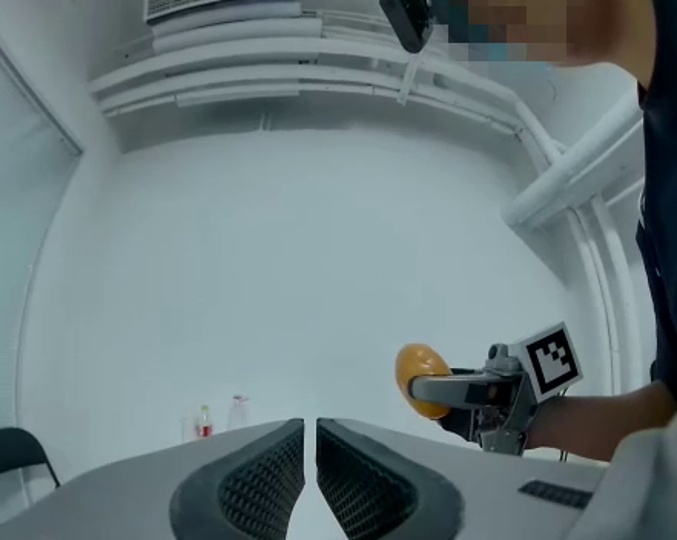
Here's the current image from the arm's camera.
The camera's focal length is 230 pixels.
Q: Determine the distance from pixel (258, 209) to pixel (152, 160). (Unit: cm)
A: ~104.2 centimeters
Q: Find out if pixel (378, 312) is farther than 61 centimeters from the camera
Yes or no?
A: yes
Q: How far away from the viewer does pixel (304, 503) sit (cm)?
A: ~65.8 centimeters
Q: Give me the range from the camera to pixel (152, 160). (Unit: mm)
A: ~1358 millimeters
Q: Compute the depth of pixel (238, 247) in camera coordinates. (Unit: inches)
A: ~45.0 inches
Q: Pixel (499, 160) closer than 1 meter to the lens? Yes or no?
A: no
